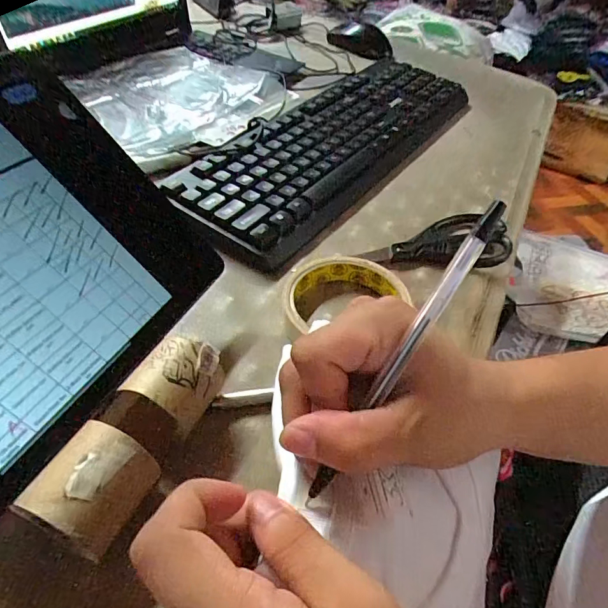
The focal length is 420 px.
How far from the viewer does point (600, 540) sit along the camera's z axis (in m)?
0.265

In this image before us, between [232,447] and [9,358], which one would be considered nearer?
[9,358]

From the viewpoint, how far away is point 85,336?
211mm

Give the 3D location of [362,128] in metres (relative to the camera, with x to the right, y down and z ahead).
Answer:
(0.065, -0.194, 0.466)

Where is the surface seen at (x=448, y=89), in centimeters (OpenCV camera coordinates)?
(19.1, -28.4, 55.8)

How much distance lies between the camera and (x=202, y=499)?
0.145 metres

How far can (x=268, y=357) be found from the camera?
0.278 meters

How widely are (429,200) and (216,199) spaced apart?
8.45 inches

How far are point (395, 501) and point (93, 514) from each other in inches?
4.81

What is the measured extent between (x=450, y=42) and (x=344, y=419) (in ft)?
3.682

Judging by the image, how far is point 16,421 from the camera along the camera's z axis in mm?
181

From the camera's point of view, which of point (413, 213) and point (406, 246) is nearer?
point (406, 246)

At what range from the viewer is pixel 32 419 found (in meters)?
0.185

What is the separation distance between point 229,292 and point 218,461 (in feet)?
0.434

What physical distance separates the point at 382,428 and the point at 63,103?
0.242 meters

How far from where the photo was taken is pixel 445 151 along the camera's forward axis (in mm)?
511

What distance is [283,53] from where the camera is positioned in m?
0.640

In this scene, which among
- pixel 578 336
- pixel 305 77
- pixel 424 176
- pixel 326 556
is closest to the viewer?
pixel 326 556

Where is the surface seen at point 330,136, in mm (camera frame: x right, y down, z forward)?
(28, -178, 448)

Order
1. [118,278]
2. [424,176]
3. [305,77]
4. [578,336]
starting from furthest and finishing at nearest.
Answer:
1. [578,336]
2. [305,77]
3. [424,176]
4. [118,278]

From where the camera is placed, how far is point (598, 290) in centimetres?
160.8

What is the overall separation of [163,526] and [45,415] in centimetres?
9.5

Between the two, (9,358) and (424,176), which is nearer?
(9,358)
